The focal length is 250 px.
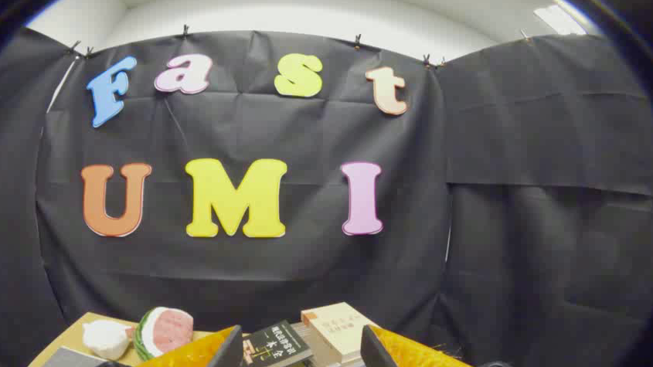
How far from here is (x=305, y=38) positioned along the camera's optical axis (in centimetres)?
102.0

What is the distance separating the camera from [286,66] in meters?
0.961

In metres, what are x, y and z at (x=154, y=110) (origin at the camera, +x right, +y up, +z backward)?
(-0.668, 0.365, -0.777)

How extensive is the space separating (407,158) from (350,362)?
883 millimetres

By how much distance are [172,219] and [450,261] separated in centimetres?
114.7

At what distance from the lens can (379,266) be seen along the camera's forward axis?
0.920 metres

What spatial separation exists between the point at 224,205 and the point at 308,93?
60.5cm

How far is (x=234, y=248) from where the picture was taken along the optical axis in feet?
2.598

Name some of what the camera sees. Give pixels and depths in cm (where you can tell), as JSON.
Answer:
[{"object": "dark book", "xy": [273, 348], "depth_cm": 47.6}, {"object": "watermelon slice toy", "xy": [164, 331], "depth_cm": 42.8}, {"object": "white garlic-like toy", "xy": [107, 338]}]

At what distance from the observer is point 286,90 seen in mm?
942

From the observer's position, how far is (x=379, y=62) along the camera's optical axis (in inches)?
42.62

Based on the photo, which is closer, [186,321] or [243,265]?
[186,321]

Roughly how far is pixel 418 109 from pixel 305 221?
0.774 metres

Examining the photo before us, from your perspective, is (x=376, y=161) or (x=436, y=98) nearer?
(x=376, y=161)

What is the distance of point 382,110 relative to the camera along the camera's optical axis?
3.377ft

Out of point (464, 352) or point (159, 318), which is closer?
point (159, 318)

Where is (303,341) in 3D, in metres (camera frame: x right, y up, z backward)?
(-0.052, -0.441, -0.494)

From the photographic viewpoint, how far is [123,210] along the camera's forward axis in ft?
2.275
